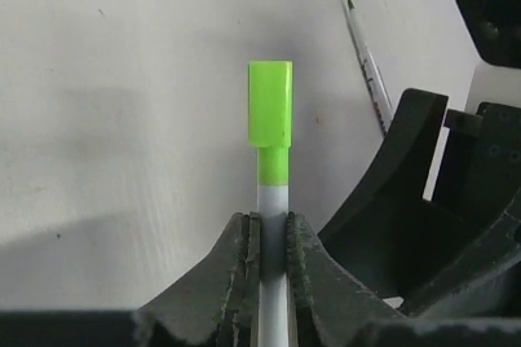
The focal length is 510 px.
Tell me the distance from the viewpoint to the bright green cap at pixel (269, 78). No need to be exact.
14 centimeters.
